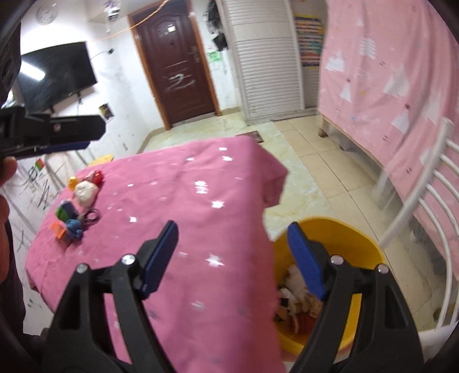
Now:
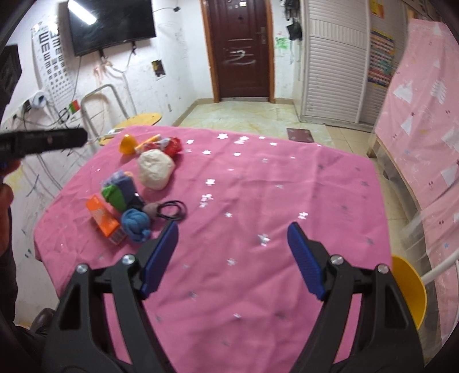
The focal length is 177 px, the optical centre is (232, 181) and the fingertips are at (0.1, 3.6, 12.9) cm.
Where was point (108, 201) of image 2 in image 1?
[60, 219]
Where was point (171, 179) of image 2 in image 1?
[95, 198]
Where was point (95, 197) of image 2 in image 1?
[55, 221]
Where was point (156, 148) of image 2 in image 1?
[85, 180]
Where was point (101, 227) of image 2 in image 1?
[57, 235]
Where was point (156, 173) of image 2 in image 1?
[84, 195]
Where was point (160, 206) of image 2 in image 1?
[85, 214]
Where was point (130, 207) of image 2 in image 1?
[70, 218]
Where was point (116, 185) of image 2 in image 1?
[61, 207]
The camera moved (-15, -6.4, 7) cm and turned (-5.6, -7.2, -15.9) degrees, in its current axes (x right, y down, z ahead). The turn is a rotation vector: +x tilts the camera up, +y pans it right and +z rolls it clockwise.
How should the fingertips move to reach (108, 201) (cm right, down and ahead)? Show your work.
Same point in image 1: (60, 219)
Lens distortion: too large to triangulate
Depth ≈ 17.2 cm
Right of the camera ≈ -14.9 cm
Down from the camera ≈ 2.4 cm
Offset = (right, down, depth) - fingertips = (-14.9, 2.4, 17.2) - (0.1, 3.6, 12.9) = (-15.0, -1.2, 4.3) cm
Is that point where the fingertips would close? no
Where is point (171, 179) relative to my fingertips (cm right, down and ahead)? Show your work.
Same point in image 1: (95, 198)
Lens distortion: too large to triangulate
Depth ≈ 24.5 cm
Right of the camera ≈ -8.9 cm
Down from the camera ≈ -0.2 cm
Offset = (right, down, depth) - fingertips = (-8.9, -0.2, 24.5) - (0.1, 3.6, 12.9) = (-9.0, -3.8, 11.6) cm
Is that point where the fingertips would close? no
